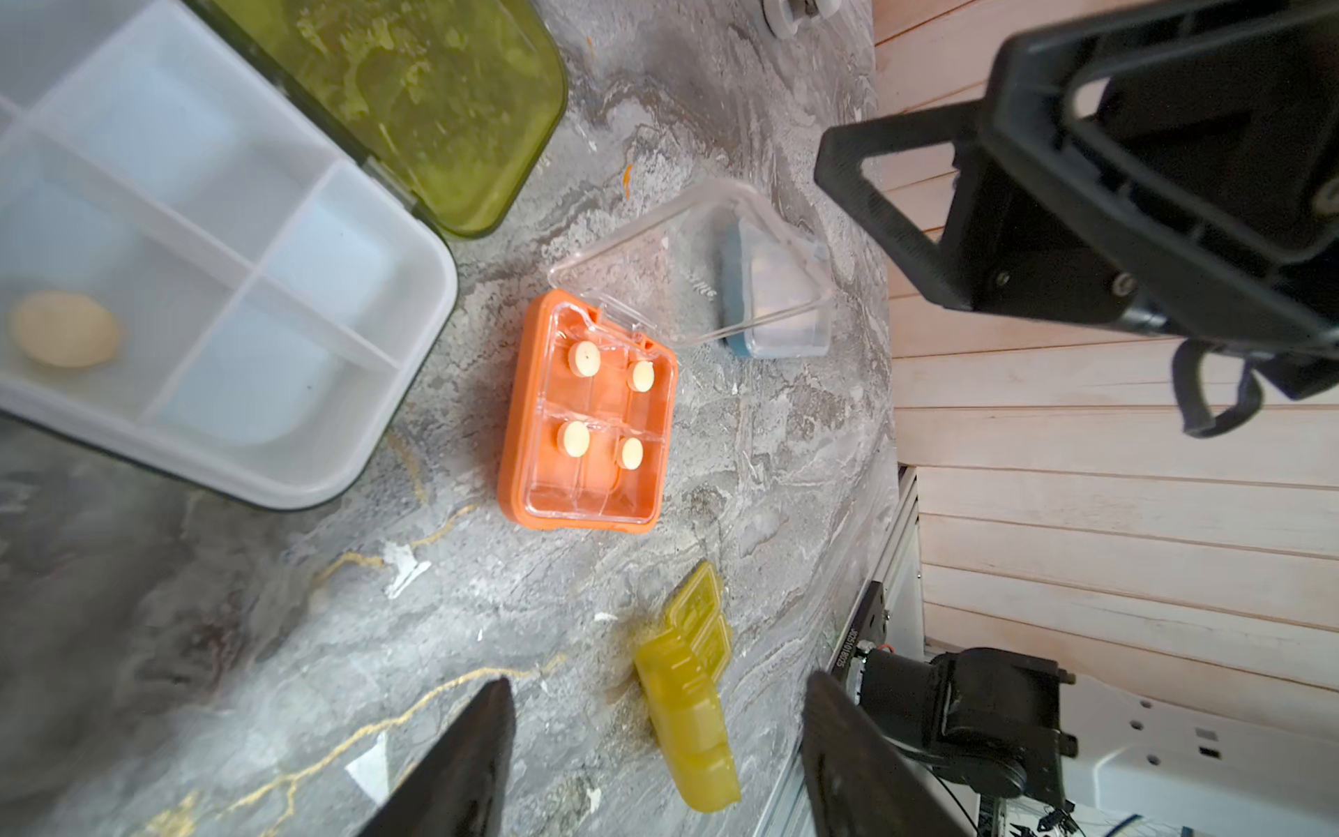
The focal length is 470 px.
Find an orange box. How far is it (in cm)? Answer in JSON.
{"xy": [555, 492], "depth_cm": 14.0}
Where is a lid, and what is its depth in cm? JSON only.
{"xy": [429, 82], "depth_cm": 12.2}
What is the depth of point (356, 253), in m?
0.11
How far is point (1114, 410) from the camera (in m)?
0.50
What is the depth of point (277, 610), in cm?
10.2
